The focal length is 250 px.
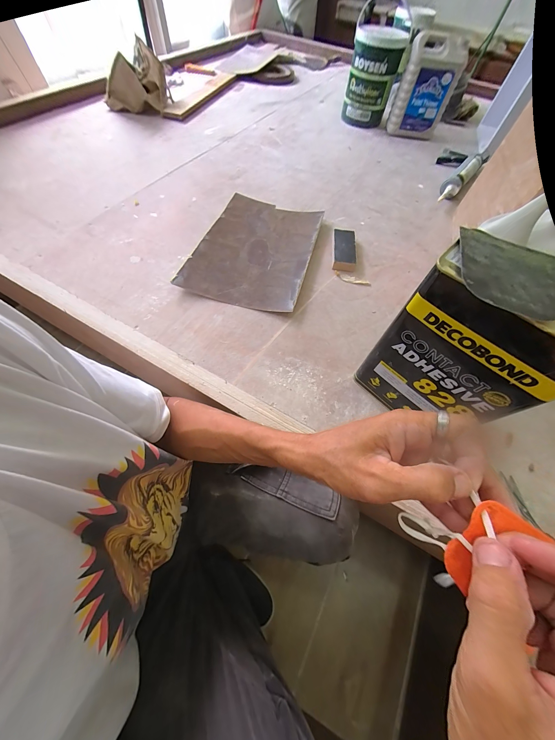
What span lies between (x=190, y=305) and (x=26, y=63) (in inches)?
49.67

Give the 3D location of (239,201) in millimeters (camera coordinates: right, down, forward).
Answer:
(-105, -467, 685)

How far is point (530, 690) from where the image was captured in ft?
0.334

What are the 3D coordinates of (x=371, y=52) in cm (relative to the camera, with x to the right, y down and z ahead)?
(35.3, -119.2, 92.6)

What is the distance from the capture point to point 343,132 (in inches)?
41.45

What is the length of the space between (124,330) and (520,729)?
51.6cm

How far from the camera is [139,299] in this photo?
50.0cm

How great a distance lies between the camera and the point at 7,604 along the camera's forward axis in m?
0.128

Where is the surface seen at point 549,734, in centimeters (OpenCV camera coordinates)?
(10.5, 14.0, 9.5)

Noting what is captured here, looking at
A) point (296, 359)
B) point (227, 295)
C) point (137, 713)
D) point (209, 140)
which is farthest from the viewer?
point (209, 140)

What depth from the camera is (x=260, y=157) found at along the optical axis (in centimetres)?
87.2

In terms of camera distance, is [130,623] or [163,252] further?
[163,252]

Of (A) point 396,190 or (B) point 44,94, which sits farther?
(B) point 44,94

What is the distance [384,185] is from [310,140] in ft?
1.208

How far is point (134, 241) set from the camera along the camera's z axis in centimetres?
58.1

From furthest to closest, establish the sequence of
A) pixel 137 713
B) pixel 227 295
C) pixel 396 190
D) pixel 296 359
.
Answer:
pixel 396 190, pixel 227 295, pixel 296 359, pixel 137 713

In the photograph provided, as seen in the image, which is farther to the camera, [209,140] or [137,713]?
[209,140]

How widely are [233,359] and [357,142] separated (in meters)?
1.134

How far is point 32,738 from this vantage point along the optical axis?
0.129m

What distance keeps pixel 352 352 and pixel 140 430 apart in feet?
1.216

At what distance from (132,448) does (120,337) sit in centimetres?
24.6

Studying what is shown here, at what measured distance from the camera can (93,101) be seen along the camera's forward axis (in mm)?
980

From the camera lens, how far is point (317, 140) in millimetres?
950
